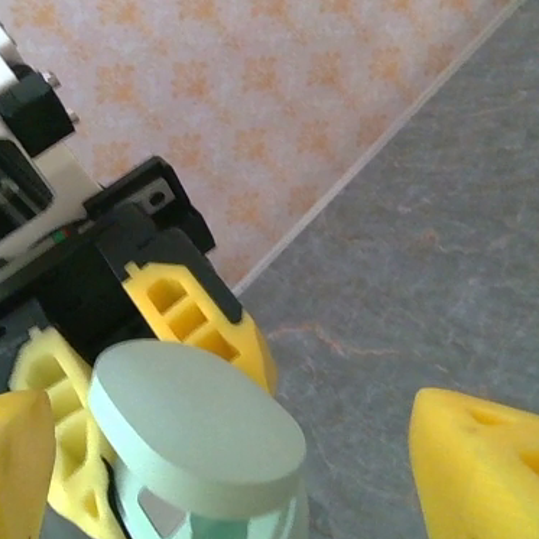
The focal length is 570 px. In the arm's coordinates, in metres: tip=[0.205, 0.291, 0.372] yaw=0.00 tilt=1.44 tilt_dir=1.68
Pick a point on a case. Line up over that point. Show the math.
Case: at (197, 432)
Spot straight below the gripper: below the image
Offset right in the image ≈ -0.024 m
Offset up in the image ≈ 0.015 m
Image right, in the arm's axes = (cos(yaw), sin(yaw)) = (cos(0.00), sin(0.00)) = (1.000, 0.000)
Image up, in the arm's axes = (-sin(yaw), cos(yaw)) = (0.000, 1.000)
Move = offset right × image right + offset up × image up = -0.024 × (1.000, 0.000) + 0.015 × (0.000, 1.000) = (-0.024, 0.015) m
New position = tip + move = (0.205, 0.291) + (-0.024, 0.015) = (0.181, 0.306) m
Length of the move = √((-0.024)² + 0.015²) = 0.028 m
Lined up to begin with (within 0.02 m)? 0.028 ≥ 0.02, so no
